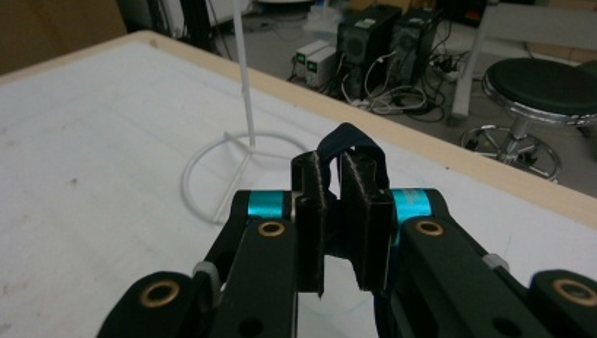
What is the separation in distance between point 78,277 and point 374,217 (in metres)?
0.263

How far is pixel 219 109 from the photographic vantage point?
0.414 metres

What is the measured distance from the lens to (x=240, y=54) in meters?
0.246

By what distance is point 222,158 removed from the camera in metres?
0.346

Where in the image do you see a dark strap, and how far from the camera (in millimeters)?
[346,142], 128 millimeters

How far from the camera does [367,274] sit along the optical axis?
0.083 meters

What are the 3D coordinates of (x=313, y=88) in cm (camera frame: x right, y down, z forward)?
(8.2, -45.1, 176.3)

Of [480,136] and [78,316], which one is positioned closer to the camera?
[78,316]

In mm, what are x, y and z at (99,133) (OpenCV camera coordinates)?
(-241, -44, 383)

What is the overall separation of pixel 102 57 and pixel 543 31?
66.21 inches

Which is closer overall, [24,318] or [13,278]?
[24,318]

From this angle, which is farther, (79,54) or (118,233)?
(79,54)

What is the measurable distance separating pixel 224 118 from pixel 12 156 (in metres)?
0.238

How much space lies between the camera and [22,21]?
147.4cm

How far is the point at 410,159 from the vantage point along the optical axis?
337 mm

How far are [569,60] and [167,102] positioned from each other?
2416mm

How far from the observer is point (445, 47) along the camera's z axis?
205.5cm

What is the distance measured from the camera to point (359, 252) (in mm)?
84
